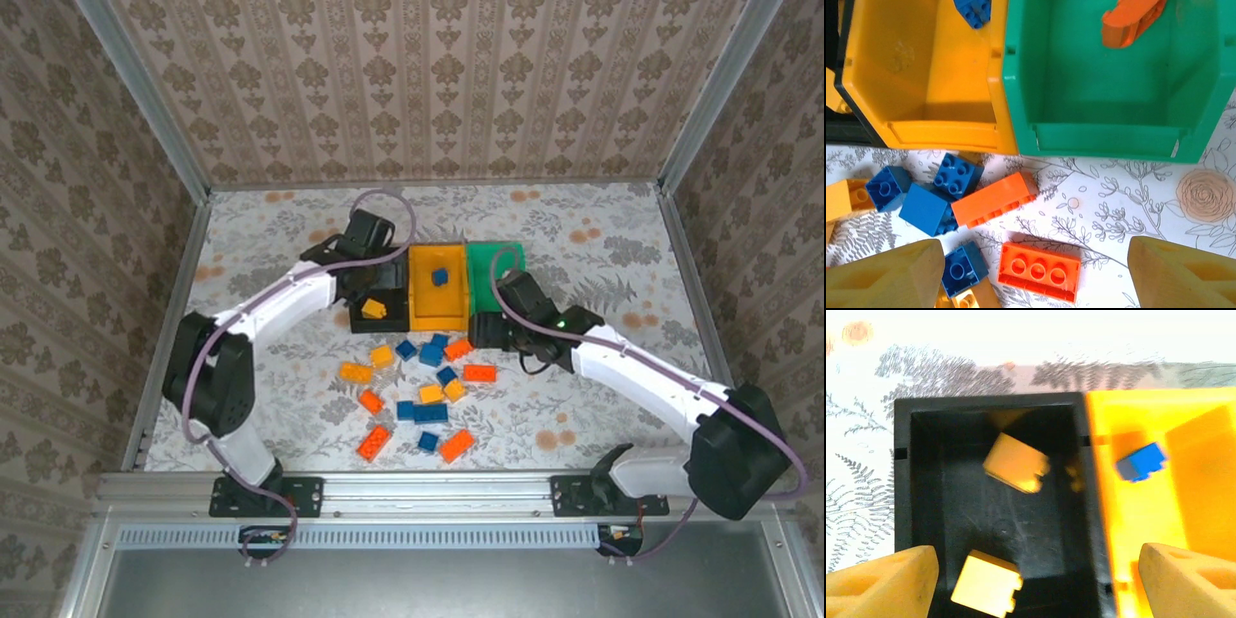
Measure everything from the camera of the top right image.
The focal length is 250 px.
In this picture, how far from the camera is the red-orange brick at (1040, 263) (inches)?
7.6 inches.
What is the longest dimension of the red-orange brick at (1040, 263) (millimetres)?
65 millimetres.
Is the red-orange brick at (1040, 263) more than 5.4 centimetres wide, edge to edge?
Nope.
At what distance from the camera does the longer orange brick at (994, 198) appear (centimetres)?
19.0 centimetres.
